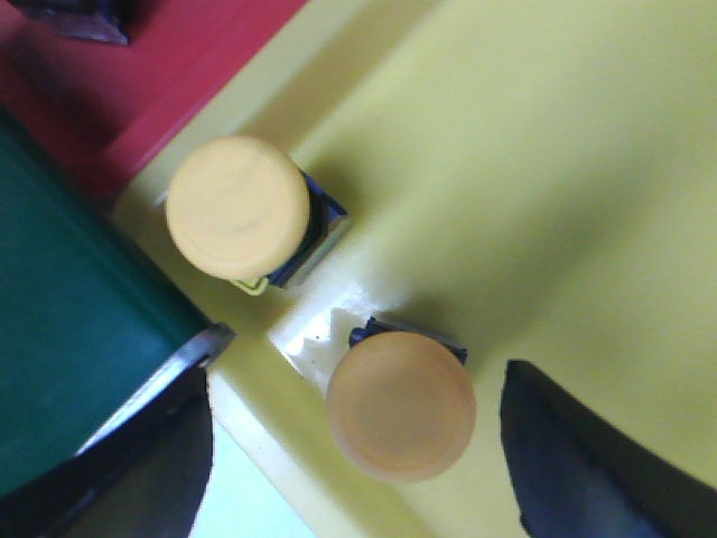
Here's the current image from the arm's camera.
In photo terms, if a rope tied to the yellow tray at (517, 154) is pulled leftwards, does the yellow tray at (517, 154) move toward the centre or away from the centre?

Toward the centre.

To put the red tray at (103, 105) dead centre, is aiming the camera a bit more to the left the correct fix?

Yes.

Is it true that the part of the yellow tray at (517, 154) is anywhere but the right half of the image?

No.

